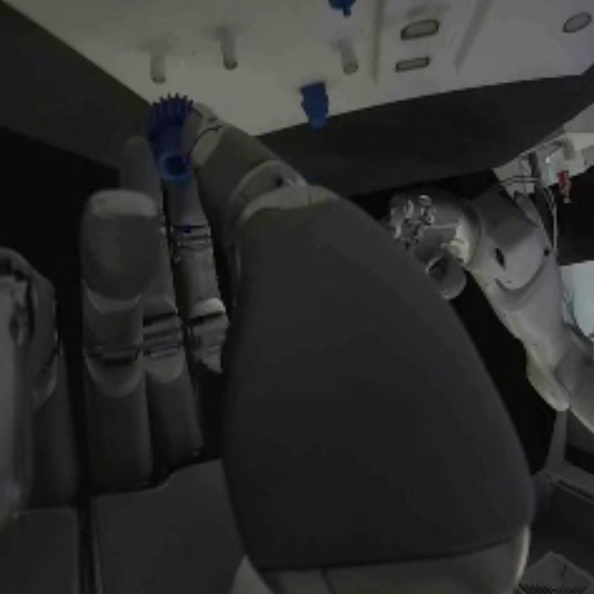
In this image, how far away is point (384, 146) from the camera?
0.412 metres

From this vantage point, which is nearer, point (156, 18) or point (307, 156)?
point (156, 18)

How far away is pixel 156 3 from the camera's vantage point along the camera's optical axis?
12.4cm

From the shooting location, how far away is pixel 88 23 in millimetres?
120

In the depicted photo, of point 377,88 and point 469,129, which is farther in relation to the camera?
point 469,129

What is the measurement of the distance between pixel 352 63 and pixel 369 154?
0.832ft

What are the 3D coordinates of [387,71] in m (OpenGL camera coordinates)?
(0.067, 0.127, -0.216)

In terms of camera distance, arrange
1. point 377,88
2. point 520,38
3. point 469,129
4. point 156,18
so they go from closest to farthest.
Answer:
point 156,18, point 520,38, point 377,88, point 469,129

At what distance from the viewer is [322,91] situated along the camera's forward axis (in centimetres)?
23.6

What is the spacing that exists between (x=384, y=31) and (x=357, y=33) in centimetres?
1.9

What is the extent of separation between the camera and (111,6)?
0.379 feet

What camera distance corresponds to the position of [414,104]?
300mm

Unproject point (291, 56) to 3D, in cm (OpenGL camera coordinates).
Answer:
(-0.1, 12.5, -19.7)

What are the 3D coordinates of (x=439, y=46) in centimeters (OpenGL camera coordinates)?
(9.9, 13.0, -19.0)

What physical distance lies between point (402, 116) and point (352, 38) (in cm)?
15.7

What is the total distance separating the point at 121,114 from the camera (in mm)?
210

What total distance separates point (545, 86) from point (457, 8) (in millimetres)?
206

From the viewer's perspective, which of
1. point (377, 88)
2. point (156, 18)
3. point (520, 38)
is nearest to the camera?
point (156, 18)

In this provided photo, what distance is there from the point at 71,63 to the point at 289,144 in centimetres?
23.8

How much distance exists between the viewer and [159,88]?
0.639ft

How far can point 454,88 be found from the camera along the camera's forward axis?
269 mm

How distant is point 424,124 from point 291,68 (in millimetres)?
207
